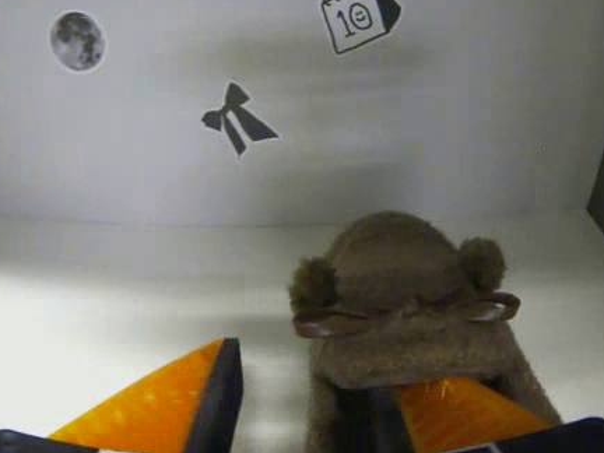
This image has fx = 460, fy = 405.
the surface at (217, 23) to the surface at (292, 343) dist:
19.5 cm
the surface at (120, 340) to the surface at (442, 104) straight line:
23.3 cm
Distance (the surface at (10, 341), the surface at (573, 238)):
35.2 cm
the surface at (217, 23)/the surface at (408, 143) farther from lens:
the surface at (408, 143)
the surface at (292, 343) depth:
21.8 cm
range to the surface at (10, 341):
21.5 cm
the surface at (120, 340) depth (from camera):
22.3 cm
